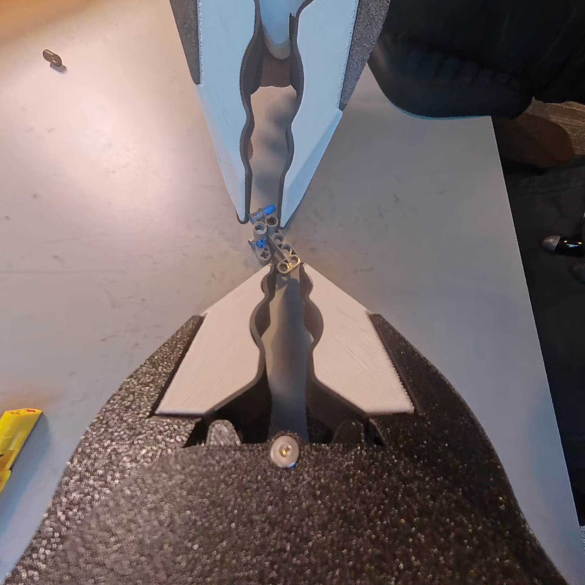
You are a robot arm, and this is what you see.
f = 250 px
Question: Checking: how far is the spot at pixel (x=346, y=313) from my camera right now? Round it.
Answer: 10 centimeters

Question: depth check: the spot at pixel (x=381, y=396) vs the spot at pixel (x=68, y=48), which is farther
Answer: the spot at pixel (x=68, y=48)

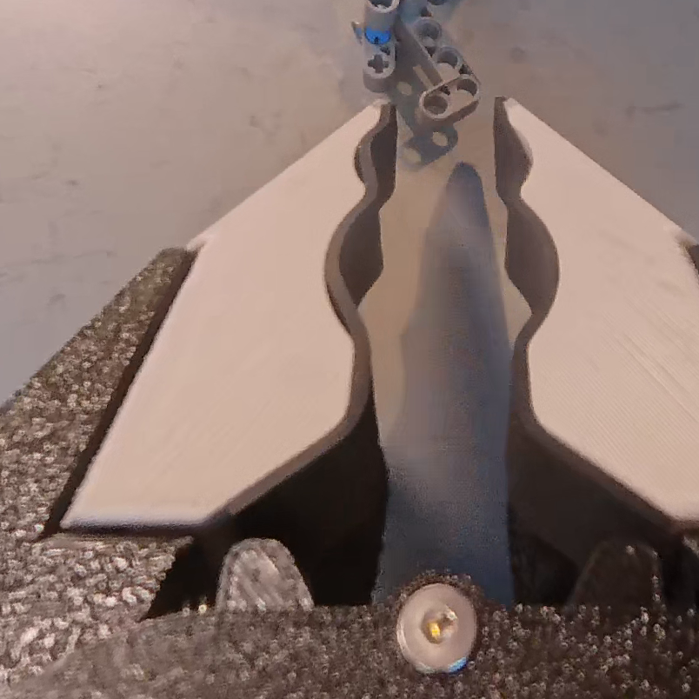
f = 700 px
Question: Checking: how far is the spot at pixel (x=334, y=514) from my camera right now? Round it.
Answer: 8 centimeters

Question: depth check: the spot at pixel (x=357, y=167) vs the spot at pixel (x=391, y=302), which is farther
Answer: the spot at pixel (x=391, y=302)

